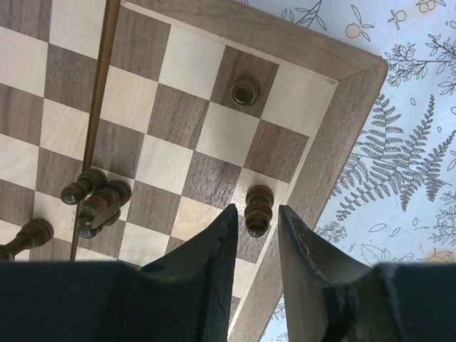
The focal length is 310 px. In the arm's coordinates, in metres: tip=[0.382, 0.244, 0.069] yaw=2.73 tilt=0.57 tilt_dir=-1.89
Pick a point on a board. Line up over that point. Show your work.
Board: at (25, 74)
Where the gripper would land: (260, 200)
Error right in the image: about -0.133 m
Error up in the image: about 0.065 m
Image right, in the arm's axes = (cos(yaw), sin(yaw)) = (cos(2.73), sin(2.73)) = (-0.916, 0.400)
Image up, in the arm's axes = (-sin(yaw), cos(yaw)) = (-0.400, -0.916)
Move = error right * image right + error up * image up = -0.133 * (-0.916, 0.400) + 0.065 * (-0.400, -0.916) = (0.096, -0.113) m
Goal = tip + move = (0.382, 0.244) + (0.096, -0.113) = (0.478, 0.131) m
Distance to move = sqrt(0.096^2 + (-0.113)^2) = 0.148 m
Lined up already (within 0.02 m)? 0.148 >= 0.02, so no
